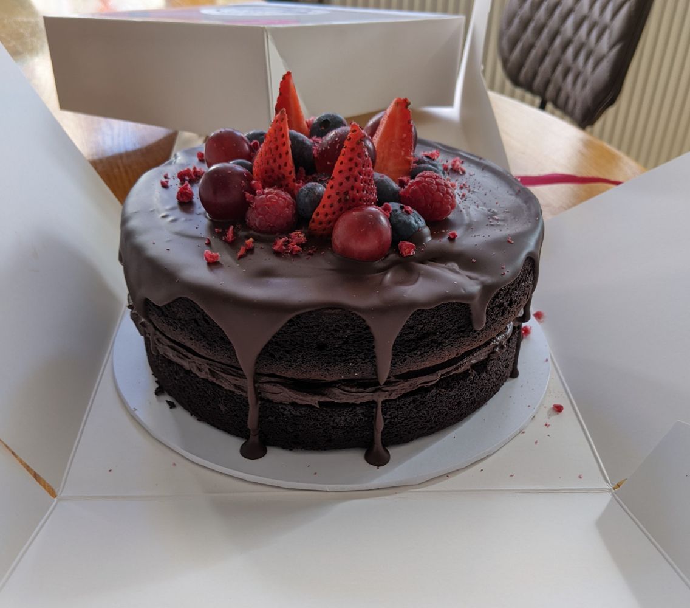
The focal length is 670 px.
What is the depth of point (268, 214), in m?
0.297
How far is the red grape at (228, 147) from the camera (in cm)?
34.0
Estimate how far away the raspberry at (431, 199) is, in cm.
30.7
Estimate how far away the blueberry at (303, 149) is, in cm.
33.2
